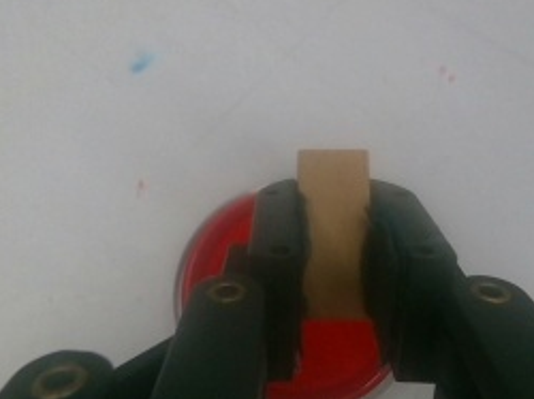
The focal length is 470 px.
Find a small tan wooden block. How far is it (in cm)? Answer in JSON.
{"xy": [334, 169], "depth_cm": 10.1}
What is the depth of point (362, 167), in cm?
10.1
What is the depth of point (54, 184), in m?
0.17
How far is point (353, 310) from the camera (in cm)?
9.5
